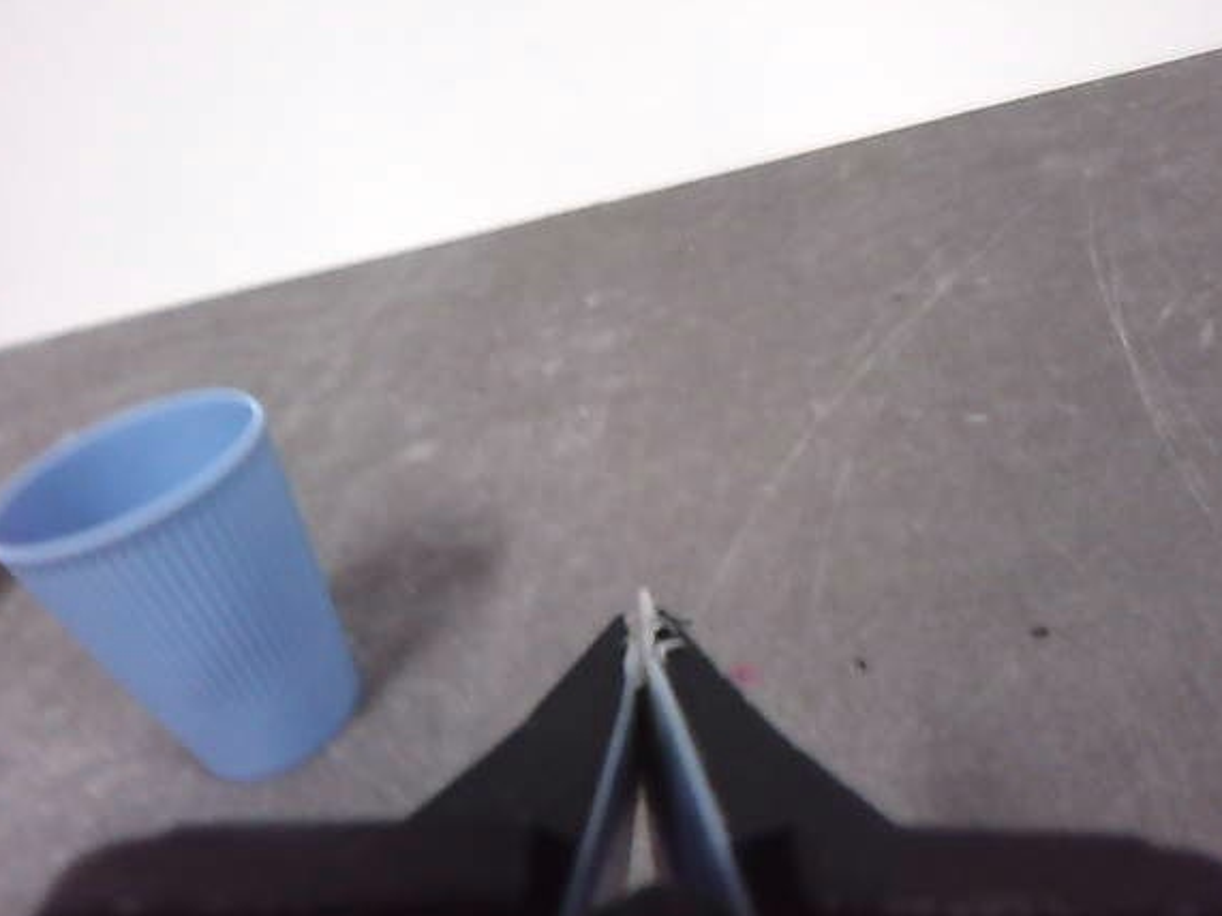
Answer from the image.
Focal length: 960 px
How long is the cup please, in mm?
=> About 124 millimetres
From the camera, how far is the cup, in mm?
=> About 270 millimetres
